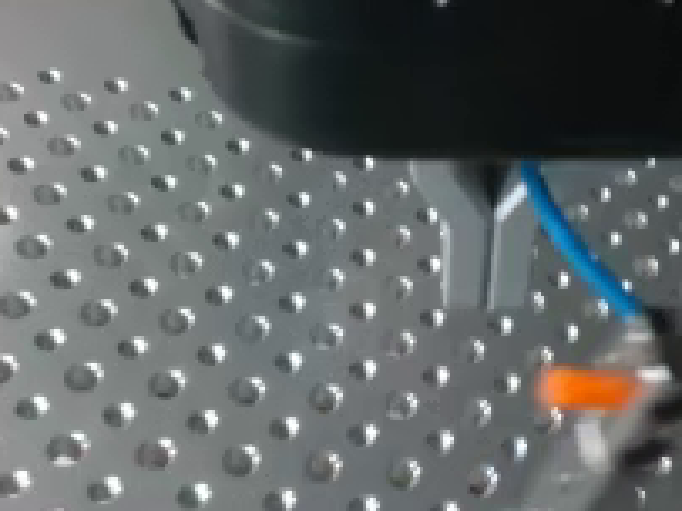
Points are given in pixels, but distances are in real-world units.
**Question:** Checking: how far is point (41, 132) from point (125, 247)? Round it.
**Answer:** 2 in.

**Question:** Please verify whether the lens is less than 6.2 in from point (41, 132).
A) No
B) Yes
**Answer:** A

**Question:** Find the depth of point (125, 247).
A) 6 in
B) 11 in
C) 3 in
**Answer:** B

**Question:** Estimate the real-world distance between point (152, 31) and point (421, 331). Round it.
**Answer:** 6 in.

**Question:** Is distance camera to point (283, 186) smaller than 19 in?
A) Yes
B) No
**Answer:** A

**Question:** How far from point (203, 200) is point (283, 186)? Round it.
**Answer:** 1 in.

